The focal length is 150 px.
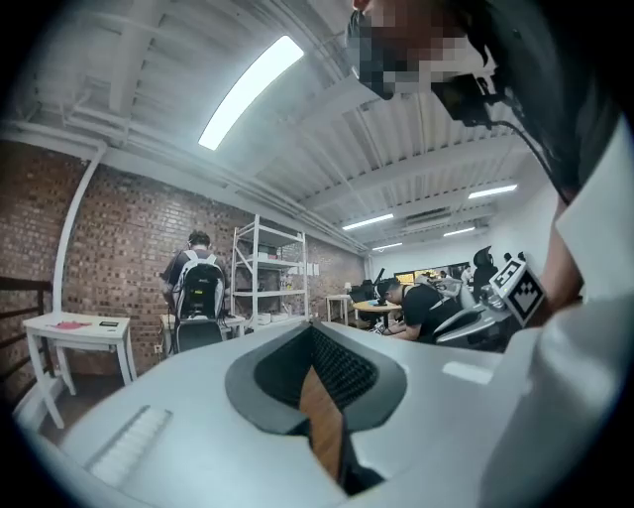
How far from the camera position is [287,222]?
3108 mm

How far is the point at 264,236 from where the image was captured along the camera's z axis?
2.078 meters

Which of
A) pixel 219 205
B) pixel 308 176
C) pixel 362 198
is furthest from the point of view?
pixel 362 198

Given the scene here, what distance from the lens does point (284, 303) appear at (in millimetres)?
2672

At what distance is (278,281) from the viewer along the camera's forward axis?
8.720ft

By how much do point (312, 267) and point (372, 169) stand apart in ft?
8.096

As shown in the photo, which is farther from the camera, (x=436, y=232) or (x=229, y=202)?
(x=436, y=232)

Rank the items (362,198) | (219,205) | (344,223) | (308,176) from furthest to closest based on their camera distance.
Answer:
(344,223) → (362,198) → (308,176) → (219,205)

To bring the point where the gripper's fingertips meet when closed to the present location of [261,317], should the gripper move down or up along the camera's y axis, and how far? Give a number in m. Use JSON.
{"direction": "down", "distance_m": 0.728}

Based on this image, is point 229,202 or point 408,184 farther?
point 408,184

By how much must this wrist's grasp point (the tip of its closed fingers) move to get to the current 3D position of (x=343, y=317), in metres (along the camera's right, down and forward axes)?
(0.791, 1.826, 4.100)

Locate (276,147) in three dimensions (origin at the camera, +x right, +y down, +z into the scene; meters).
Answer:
(-0.456, -1.234, 1.507)

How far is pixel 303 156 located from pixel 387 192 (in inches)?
76.49

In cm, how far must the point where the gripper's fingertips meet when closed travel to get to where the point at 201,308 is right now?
117.9

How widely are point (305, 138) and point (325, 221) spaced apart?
6.496ft

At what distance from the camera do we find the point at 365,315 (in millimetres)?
2656

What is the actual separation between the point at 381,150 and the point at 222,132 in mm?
2106

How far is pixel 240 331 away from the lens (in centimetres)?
139.2

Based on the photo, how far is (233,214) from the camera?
83.57 inches

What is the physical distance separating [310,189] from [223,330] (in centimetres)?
270.2

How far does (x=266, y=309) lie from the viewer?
2.339 metres

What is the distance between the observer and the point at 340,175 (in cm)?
207.4

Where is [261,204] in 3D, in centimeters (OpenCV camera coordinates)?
(-101.1, -89.2, 259.7)

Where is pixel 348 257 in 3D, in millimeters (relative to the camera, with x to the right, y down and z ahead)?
(1172, 148, 5427)

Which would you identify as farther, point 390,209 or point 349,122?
point 390,209

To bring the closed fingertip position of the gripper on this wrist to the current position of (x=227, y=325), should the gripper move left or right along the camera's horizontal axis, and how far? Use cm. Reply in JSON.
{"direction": "left", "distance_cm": 87.8}

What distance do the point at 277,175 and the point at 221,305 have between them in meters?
2.226
